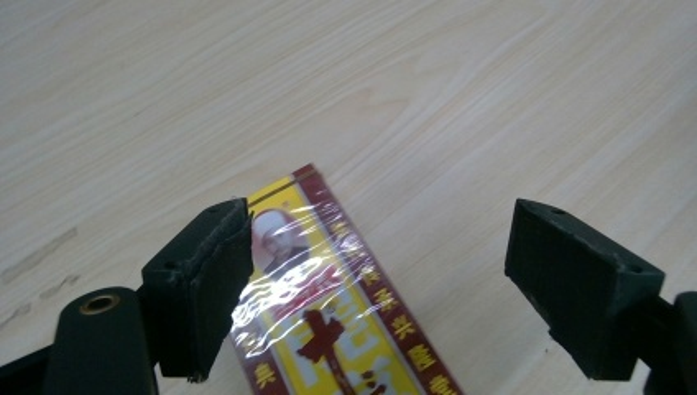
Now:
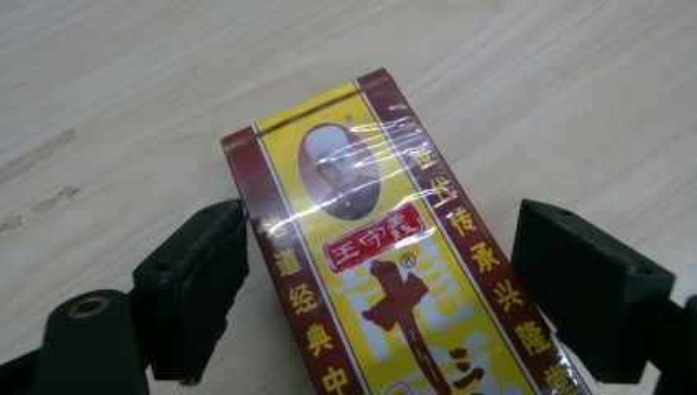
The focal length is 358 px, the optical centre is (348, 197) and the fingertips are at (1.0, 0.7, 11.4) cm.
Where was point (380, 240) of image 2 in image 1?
[309, 294]
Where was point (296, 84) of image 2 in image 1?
[253, 176]
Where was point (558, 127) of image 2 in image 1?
[455, 191]
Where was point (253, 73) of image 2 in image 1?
[220, 170]
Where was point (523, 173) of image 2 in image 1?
[429, 231]
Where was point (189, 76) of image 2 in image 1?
[169, 176]
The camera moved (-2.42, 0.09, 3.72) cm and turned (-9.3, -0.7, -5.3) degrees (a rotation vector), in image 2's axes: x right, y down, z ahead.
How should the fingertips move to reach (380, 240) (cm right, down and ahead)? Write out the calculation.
Same point in image 1: (309, 294)
Lens distortion: small
With the camera's turn undone = (309, 294) rotated by (9.3, 0.7, 5.3) degrees = (309, 230)
Parallax in x = 309 − 380 = -71 px
Pixels from centre = 309 − 348 = -39 px
Depth = (focal length × move right − pixels from centre × move ahead) ÷ parallax = (358 × (-2.42) − (-39) × 3.72) ÷ (-71) = (-866.36 − (-145.08)) ÷ (-71) = -721.28 ÷ (-71) = 10.2 cm
Right of the camera = (x − centre x) × depth ÷ focal length = (380 − 348) × 10.2 ÷ 358 = 0.9 cm
Down from the camera = (y − centre y) × depth ÷ focal length = (240 − 197) × 10.2 ÷ 358 = 1.2 cm
From the fingertips = (right, down, depth) − fingertips = (0.9, 1.2, 10.2) − (1.0, 0.7, 11.4) = (-0.1, 0.5, -1.2) cm
Would closing now pinch that exact spot? yes
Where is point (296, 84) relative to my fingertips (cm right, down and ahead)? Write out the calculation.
Same point in image 1: (253, 176)
Lens distortion: small
With the camera's turn undone = (253, 176) rotated by (9.3, 0.7, 5.3) degrees = (260, 108)
Parallax in x = 260 − 296 = -36 px
Pixels from centre = 260 − 348 = -88 px
Depth = (focal length × move right − pixels from centre × move ahead) ÷ parallax = (358 × (-2.42) − (-88) × 3.72) ÷ (-36) = (-866.36 − (-327.36)) ÷ (-36) = -539 ÷ (-36) = 15.0 cm
Right of the camera = (x − centre x) × depth ÷ focal length = (296 − 348) × 15.0 ÷ 358 = -2.2 cm
Down from the camera = (y − centre y) × depth ÷ focal length = (84 − 197) × 15.0 ÷ 358 = -4.7 cm
From the fingertips = (right, down, depth) − fingertips = (-2.2, -4.7, 15.0) − (1.0, 0.7, 11.4) = (-3.2, -5.4, 3.6) cm
Would closing now pinch that exact spot? no
